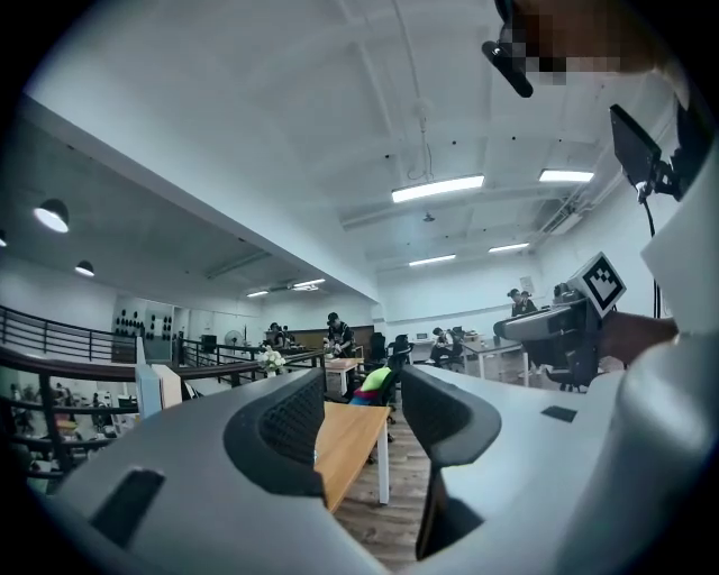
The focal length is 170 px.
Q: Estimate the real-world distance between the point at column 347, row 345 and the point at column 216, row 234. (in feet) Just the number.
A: 12.2
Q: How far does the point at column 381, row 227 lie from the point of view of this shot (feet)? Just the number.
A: 12.0
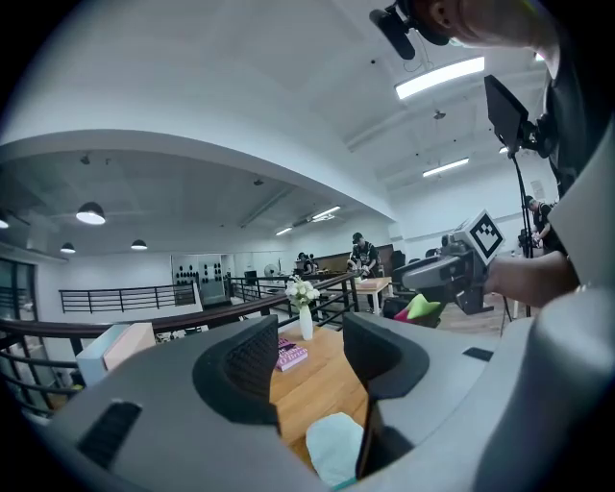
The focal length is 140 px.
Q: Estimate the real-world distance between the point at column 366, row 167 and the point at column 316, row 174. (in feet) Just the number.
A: 7.3
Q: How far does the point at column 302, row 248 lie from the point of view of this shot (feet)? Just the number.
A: 19.2
